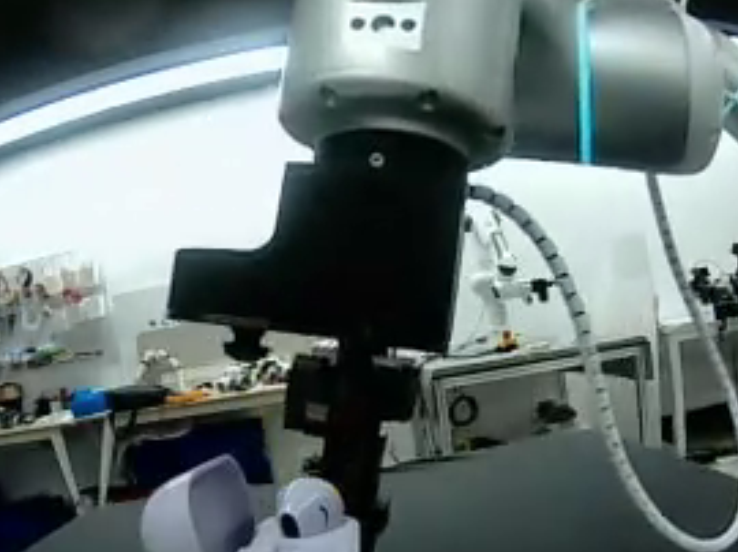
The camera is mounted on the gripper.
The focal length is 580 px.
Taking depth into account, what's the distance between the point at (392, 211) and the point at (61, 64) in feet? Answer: 11.4
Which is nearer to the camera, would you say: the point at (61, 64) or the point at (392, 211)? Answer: point at (392, 211)
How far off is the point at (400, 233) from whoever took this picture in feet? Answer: 0.6
